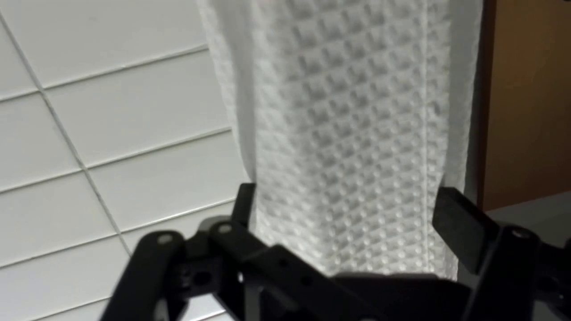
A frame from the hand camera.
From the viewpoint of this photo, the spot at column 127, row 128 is 28.4 cm away.
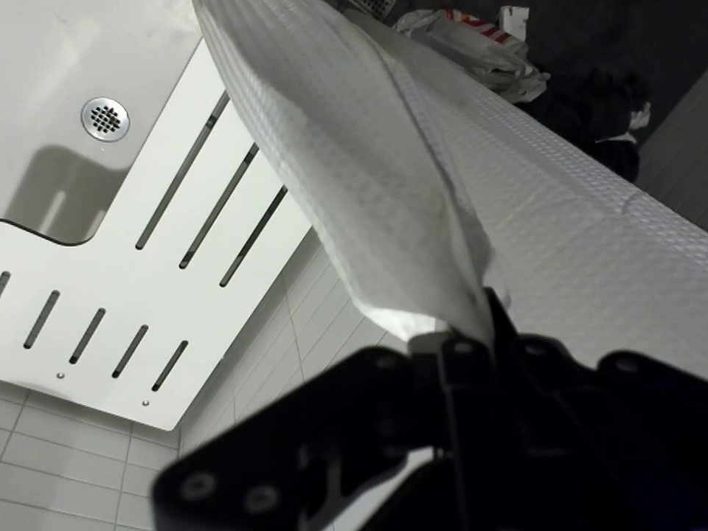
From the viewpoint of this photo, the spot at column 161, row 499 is 8.0 cm away.
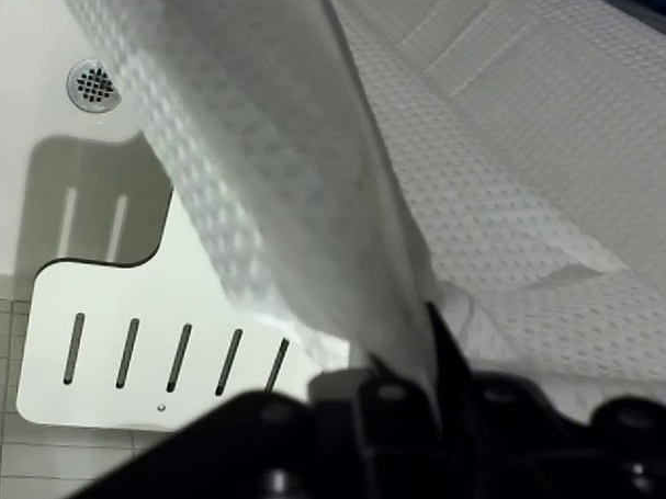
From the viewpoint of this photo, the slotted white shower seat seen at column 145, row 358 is 133.9 cm away.
